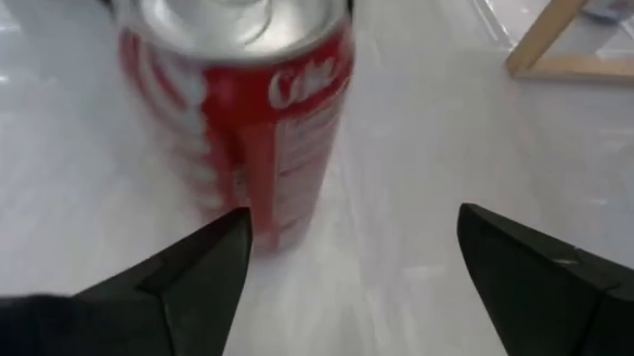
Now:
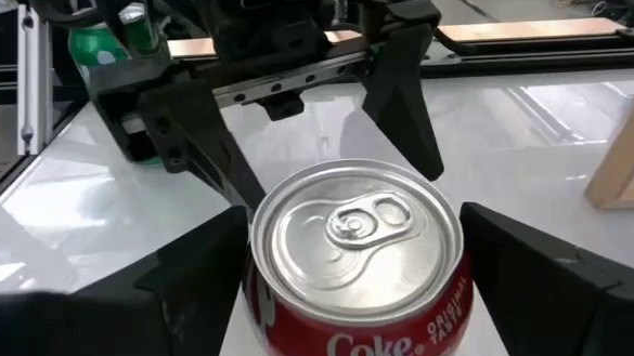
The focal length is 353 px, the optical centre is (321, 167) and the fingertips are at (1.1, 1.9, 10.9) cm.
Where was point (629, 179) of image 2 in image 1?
[545, 48]
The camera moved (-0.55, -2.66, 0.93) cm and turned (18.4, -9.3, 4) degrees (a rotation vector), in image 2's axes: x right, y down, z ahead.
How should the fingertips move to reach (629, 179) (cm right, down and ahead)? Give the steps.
Same point in image 1: (545, 48)
Lens distortion: small
With the camera's turn undone = (545, 48) rotated by (-18.4, 9.3, -4) degrees = (611, 141)
Disparity in y = 141 − 179 = -38 px
Pixels from centre = 141 − 167 = -26 px
Depth = (focal length × move down − pixels from centre × move ahead) / disparity = (353 × (-2.66) − (-26) × 0.93) / (-38) = (-938.98 − (-24.18)) / (-38) = -914.8 / (-38) = 24.1 cm
Right of the camera ≈ 21.3 cm
Down from the camera ≈ 0.8 cm
Offset = (right, down, depth) − fingertips = (21.3, 0.8, 24.1) − (1.1, 1.9, 10.9) = (20.2, -1.1, 13.2) cm
Would the fingertips close on that exact spot? no
